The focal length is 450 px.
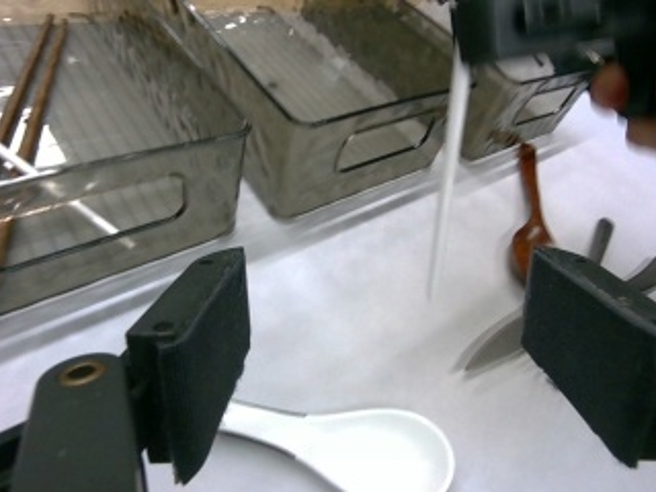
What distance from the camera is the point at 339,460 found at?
19.9 centimetres

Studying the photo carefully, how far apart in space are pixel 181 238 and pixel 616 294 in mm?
212

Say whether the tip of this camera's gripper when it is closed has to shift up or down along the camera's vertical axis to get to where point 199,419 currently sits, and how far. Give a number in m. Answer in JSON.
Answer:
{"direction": "down", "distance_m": 0.021}

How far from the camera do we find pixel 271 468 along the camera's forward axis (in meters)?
0.195

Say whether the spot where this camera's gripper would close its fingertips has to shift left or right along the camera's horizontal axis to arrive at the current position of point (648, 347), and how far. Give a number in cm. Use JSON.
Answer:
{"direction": "right", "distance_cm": 3.3}

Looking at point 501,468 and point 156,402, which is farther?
point 501,468

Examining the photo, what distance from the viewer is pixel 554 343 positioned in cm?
8.8

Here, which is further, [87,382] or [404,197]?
[404,197]

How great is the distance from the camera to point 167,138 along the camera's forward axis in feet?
0.991

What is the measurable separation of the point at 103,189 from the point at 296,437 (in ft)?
0.437

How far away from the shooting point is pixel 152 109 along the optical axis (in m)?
0.315

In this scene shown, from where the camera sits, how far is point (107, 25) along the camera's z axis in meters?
0.353

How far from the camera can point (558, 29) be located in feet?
0.474

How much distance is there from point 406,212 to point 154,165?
179 mm

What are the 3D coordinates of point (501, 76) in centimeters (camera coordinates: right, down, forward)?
(12.6, -12.3, 31.5)

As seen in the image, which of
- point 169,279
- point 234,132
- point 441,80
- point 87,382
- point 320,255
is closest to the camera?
point 87,382

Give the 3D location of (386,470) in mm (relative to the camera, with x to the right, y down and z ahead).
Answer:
(27, 103, 203)

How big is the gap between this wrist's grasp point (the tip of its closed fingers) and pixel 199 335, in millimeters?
54

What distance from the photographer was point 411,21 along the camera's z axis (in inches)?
13.88

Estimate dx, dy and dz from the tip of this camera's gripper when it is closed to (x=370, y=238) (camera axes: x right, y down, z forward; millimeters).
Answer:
(12, -12, 180)

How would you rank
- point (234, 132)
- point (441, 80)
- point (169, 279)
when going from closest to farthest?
point (234, 132) → point (169, 279) → point (441, 80)

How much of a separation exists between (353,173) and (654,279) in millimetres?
247

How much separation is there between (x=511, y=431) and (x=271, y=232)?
0.176 meters

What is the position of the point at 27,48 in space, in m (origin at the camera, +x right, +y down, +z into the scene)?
(-0.215, -0.142, 0.330)

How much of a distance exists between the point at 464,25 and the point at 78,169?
5.94 inches

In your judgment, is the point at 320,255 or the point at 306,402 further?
the point at 320,255

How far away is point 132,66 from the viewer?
32.9cm
